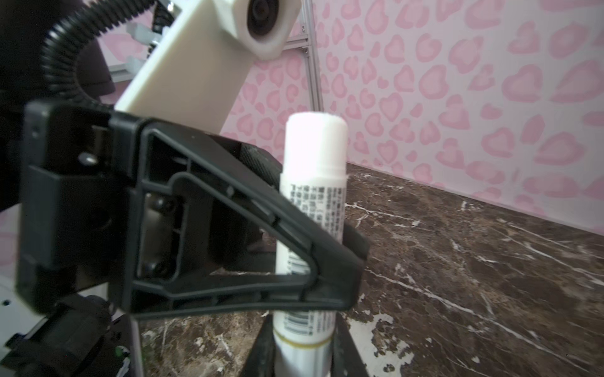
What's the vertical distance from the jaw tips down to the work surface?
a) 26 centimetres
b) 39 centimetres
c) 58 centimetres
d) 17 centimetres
a
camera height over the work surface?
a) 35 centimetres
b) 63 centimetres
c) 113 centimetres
a
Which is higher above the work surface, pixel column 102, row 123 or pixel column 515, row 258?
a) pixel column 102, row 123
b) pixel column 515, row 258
a
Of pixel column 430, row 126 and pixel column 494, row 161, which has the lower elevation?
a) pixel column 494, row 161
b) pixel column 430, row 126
a
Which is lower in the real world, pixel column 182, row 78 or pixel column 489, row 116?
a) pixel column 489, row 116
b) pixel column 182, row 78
a
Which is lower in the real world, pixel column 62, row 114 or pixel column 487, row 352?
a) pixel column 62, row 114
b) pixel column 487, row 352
b
